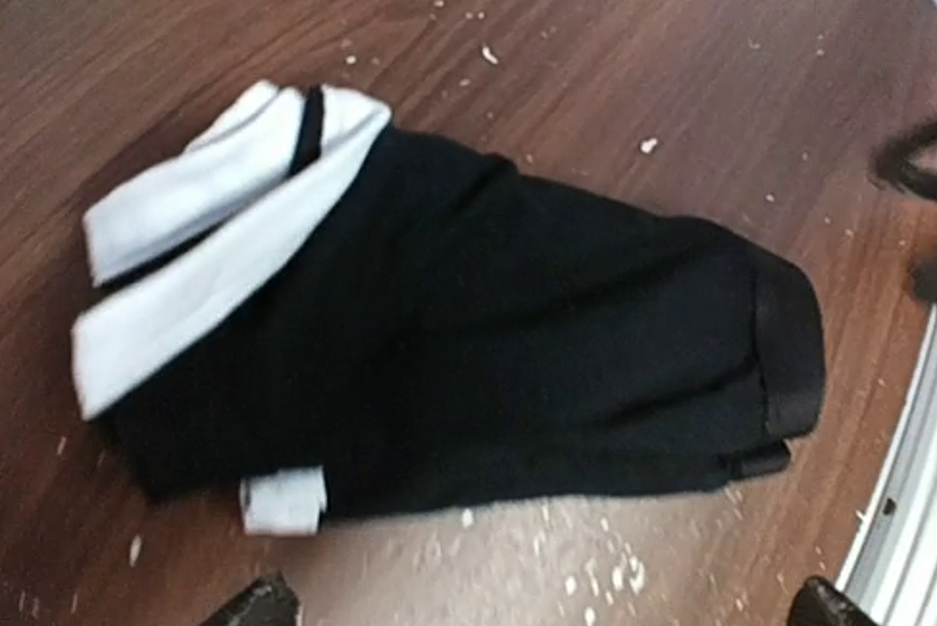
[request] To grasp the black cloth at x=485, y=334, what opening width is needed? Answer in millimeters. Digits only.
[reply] 101
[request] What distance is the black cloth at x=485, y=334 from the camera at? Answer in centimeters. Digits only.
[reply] 16.6
